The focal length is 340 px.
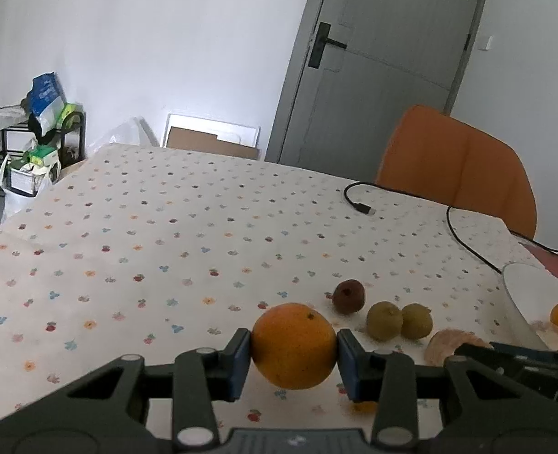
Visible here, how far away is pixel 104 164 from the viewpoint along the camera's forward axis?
0.385 m

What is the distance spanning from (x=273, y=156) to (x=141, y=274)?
59.92 inches

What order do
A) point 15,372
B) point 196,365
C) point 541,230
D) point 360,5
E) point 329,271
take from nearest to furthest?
point 196,365 → point 15,372 → point 329,271 → point 541,230 → point 360,5

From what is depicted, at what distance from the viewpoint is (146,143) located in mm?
1479

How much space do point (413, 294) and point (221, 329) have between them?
0.175m

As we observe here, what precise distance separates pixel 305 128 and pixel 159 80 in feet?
2.513

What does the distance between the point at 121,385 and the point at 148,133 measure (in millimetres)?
1723

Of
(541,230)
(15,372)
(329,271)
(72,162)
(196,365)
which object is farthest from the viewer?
(72,162)

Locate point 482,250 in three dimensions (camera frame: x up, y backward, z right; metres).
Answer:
(-0.028, -0.420, 0.286)

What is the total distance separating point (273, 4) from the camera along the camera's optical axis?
4.461 feet

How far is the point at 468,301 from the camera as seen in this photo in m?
0.291

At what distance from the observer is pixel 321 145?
5.526 feet

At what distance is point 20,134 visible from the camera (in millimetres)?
1422

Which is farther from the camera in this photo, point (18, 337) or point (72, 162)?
point (72, 162)

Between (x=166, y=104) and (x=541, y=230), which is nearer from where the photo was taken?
(x=541, y=230)

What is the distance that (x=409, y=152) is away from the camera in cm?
67.0

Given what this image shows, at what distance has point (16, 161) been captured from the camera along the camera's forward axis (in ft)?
4.089

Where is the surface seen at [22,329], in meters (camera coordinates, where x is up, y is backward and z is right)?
(-0.057, -0.155, -0.155)

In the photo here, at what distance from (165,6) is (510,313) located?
1.729m

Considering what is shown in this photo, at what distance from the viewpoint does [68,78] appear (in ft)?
4.648

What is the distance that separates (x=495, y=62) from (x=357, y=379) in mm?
1735

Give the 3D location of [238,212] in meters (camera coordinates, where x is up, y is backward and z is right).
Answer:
(0.015, -0.347, -0.041)

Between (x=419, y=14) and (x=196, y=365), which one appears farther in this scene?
(x=419, y=14)
